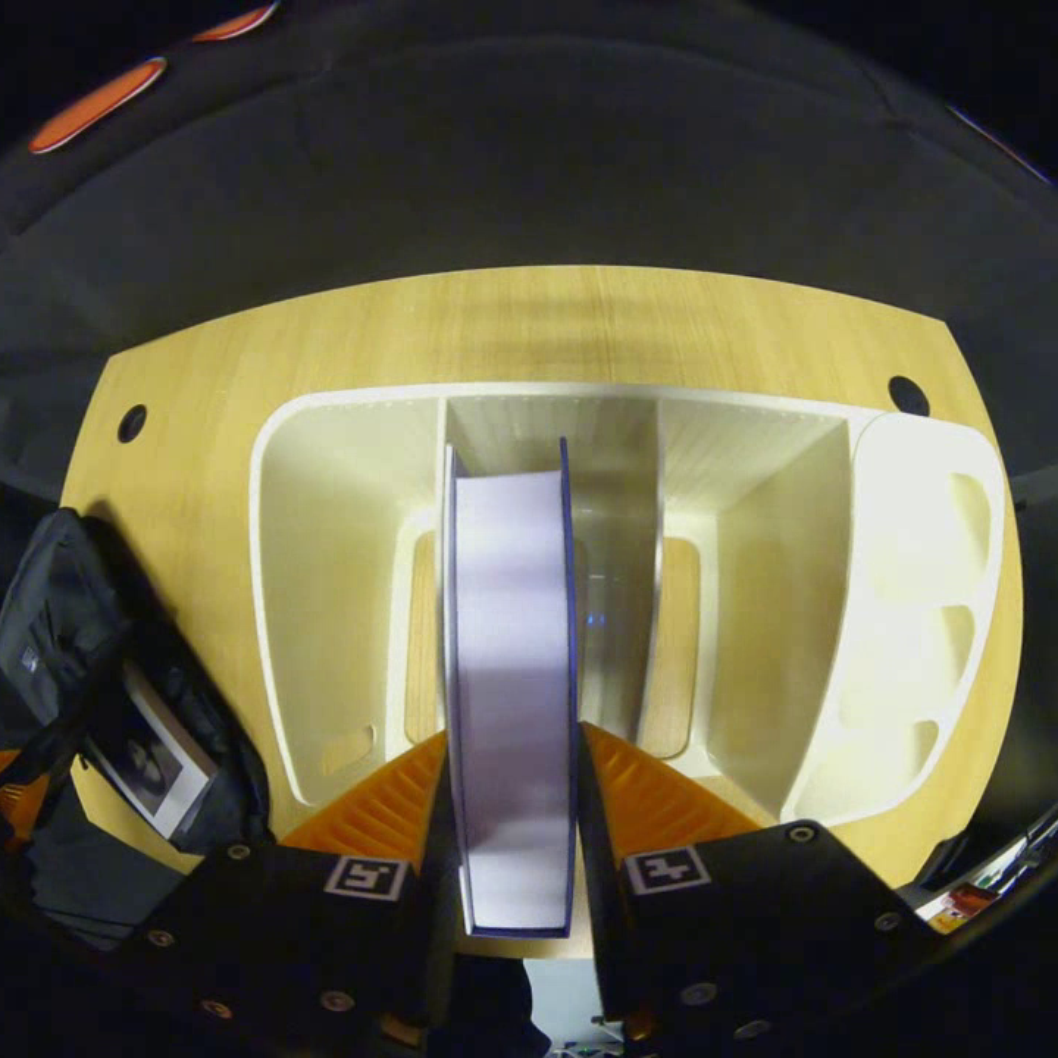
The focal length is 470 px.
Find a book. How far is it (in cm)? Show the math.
Position in the image: (510, 689)
Edges: (446, 691), (576, 689)
Size in pixels = sqrt((576 - 446)^2 + (691 - 689)^2) = 130 px
Actual size: about 4.0 cm
Distance = focal length * actual size / size in pixels = 470 * 4.0 / 130 = 14.5 cm
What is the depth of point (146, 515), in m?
0.396
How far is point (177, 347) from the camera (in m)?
0.431
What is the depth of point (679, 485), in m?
0.252
